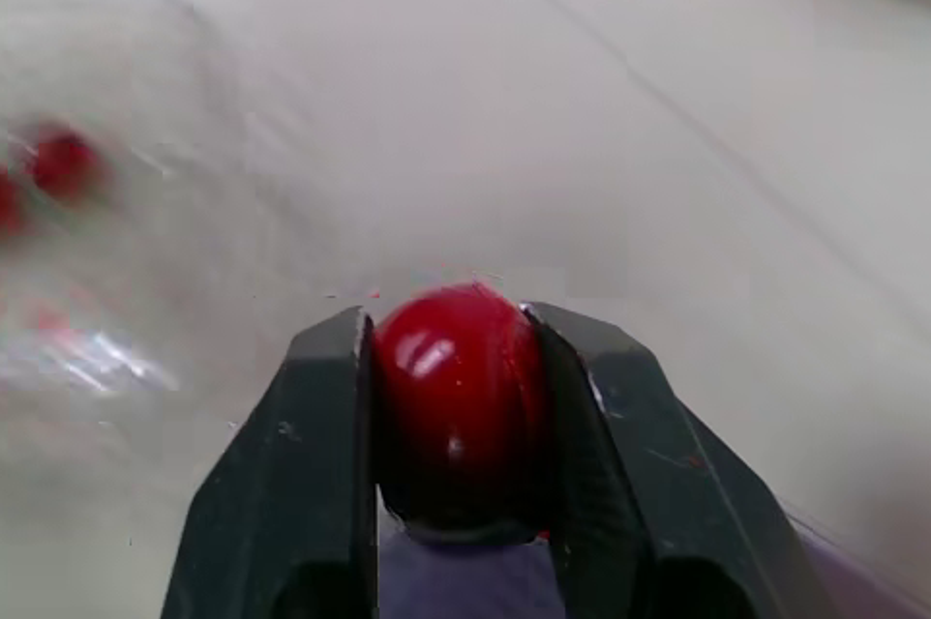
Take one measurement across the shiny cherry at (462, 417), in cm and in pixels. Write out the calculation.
Actual span ≈ 2.9 cm
Edges: (456, 288), (468, 543)
Span in the image = √((468 - 456)² + (543 - 288)²) = 255 px
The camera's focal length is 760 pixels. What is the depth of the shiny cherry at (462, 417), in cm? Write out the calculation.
Depth = focal length · actual span / span in the image = 760 · 2.9 / 255 = 8.6 cm
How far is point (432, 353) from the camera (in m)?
0.083
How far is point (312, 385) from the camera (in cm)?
7.4
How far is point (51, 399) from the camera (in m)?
0.275
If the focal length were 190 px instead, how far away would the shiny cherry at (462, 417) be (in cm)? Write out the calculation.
Depth = focal length · actual span / span in the image = 190 · 2.9 / 255 = 2.2 cm
